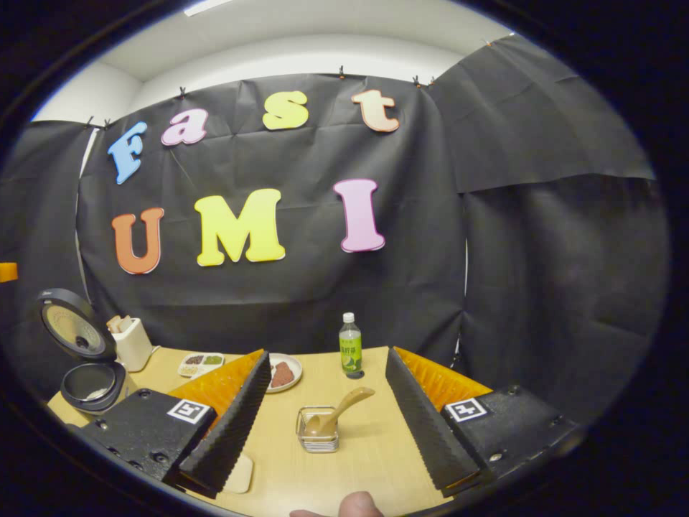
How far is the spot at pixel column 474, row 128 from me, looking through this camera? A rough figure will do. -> 69 centimetres.
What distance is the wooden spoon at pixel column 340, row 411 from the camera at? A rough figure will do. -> 32 centimetres.
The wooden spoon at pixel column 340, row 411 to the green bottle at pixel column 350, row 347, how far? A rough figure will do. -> 26 centimetres.
